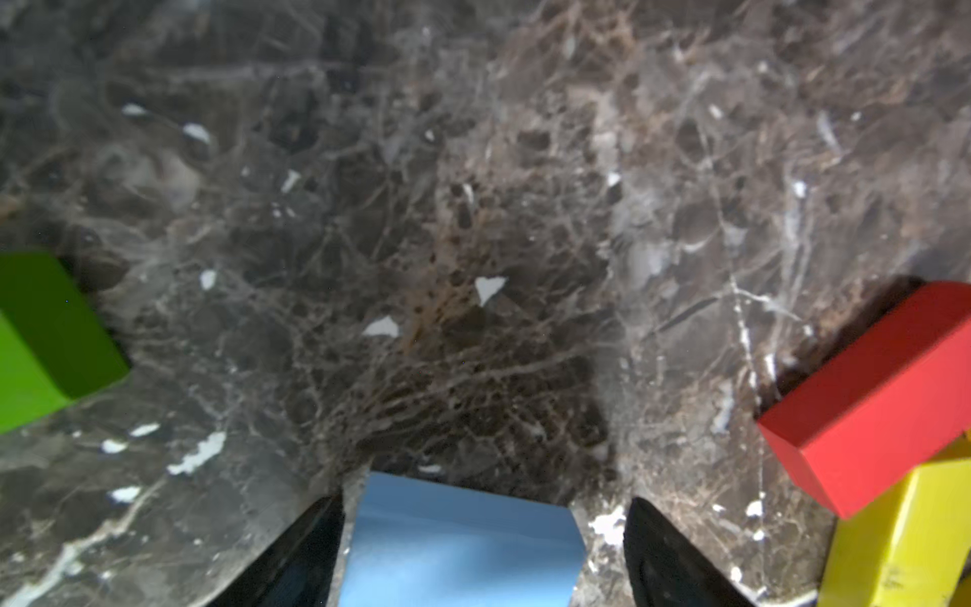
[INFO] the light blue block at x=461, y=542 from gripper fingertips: 0.6 in
